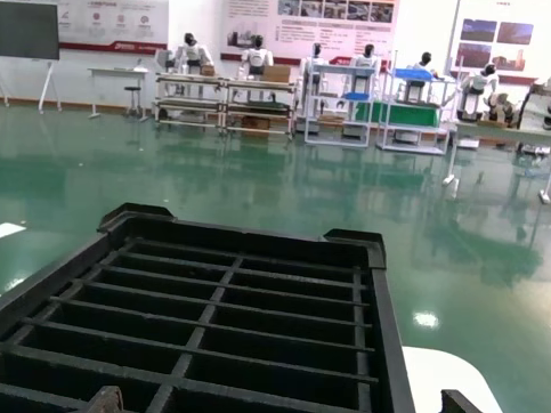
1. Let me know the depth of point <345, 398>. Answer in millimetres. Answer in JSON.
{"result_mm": 337}
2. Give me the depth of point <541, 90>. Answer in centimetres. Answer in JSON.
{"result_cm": 488.2}
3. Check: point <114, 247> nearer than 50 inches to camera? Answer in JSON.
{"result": true}
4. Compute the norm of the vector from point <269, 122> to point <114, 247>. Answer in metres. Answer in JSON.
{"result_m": 5.733}
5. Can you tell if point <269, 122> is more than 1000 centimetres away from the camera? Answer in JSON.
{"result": false}
